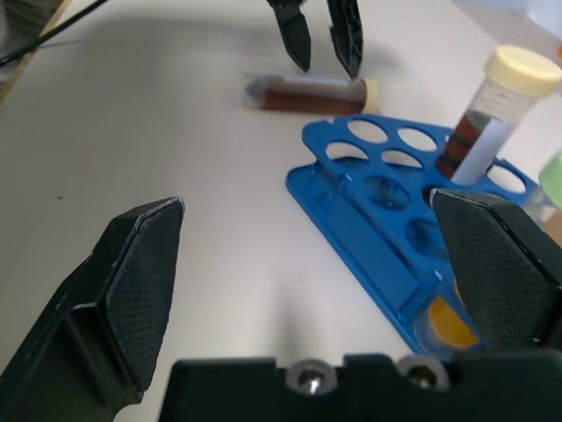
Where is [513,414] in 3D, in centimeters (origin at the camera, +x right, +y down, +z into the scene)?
(2.5, 2.2, 4.2)

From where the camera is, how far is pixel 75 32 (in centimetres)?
33.5

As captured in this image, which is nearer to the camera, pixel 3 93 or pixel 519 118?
pixel 519 118

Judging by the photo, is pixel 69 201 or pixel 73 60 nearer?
pixel 69 201

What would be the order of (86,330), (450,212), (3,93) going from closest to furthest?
(86,330)
(450,212)
(3,93)

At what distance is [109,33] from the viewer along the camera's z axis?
344 millimetres

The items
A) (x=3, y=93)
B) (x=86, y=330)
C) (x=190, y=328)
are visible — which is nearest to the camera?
(x=86, y=330)

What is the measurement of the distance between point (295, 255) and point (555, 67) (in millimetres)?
162

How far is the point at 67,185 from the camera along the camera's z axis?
223mm

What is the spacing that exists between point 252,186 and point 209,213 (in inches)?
1.50

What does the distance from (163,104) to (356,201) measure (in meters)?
0.174

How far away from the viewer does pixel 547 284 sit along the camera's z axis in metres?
0.063

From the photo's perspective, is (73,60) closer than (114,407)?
No

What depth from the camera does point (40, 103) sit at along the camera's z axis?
10.47 inches

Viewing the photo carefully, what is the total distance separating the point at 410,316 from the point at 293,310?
58 mm

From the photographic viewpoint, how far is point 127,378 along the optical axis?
6.9cm

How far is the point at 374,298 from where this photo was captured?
21.3 centimetres

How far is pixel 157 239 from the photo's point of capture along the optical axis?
0.083 metres

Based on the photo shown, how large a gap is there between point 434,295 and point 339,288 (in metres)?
0.055

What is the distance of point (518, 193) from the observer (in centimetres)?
23.7

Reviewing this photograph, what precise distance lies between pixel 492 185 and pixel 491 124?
0.148 ft

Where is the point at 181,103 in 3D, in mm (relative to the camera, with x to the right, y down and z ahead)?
(-77, -84, 301)

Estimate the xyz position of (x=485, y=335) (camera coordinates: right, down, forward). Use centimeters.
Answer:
(4.2, 2.6, 8.2)
